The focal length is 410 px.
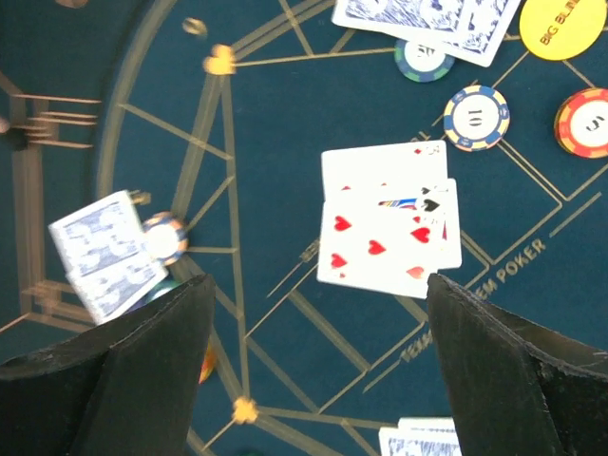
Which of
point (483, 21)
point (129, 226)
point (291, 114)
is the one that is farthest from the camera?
point (129, 226)

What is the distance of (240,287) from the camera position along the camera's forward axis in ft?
1.146

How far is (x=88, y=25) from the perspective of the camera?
357 millimetres

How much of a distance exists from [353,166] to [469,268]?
11.2cm

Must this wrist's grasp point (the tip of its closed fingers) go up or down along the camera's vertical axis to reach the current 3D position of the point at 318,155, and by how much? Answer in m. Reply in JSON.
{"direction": "up", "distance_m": 0.083}

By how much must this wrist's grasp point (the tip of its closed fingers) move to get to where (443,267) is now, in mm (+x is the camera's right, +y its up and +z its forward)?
(97, 0, 148)

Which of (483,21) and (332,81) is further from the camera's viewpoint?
(332,81)

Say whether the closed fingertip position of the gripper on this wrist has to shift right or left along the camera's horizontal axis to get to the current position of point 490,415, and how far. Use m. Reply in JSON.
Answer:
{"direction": "right", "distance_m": 0.037}

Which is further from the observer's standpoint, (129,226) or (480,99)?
(129,226)

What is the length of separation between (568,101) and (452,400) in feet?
0.709

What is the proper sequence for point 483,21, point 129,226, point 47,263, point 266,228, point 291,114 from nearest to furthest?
point 483,21 → point 291,114 → point 266,228 → point 129,226 → point 47,263

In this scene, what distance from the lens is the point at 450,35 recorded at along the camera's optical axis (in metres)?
0.264

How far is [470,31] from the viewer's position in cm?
25.9

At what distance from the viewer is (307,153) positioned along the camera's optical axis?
314 millimetres

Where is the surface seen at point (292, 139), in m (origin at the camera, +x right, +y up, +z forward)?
(-0.009, 0.068, 0.317)

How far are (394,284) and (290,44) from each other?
0.195m

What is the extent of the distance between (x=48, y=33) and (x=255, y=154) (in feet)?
0.727

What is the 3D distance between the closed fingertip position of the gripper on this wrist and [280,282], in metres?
0.192

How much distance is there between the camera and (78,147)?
38.0 cm

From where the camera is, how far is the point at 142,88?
0.350 m

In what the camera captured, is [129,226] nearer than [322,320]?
No

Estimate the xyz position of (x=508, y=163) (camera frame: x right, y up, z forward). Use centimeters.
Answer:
(13.9, 4.3, 27.3)

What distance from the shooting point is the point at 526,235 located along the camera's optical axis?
0.905ft

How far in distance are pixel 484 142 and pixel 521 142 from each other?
1.09 inches

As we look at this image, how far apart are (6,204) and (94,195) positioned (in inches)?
4.40

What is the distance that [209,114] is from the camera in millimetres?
334

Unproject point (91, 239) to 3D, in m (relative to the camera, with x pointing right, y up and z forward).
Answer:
(-0.195, -0.011, 0.385)
